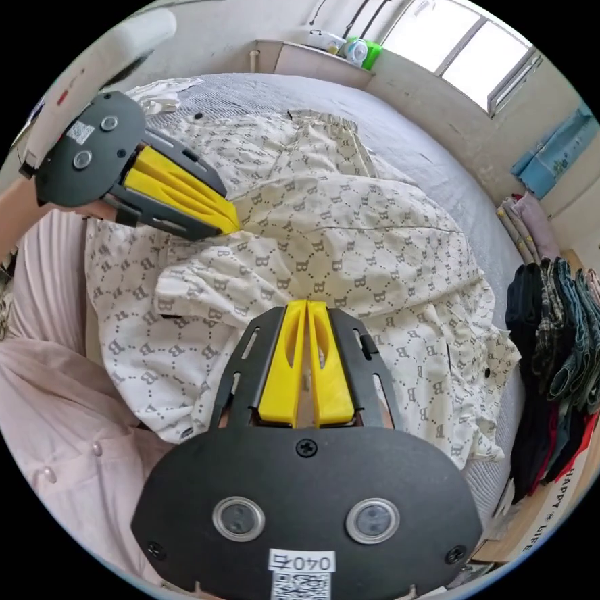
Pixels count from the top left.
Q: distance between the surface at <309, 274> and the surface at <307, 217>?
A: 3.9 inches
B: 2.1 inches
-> B
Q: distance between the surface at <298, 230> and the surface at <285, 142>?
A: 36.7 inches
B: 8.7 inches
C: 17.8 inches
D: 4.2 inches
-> B
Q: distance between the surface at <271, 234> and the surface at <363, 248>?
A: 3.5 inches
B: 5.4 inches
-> A
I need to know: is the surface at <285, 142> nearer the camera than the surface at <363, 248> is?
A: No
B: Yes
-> A
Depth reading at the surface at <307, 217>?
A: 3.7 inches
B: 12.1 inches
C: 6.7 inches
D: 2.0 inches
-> C
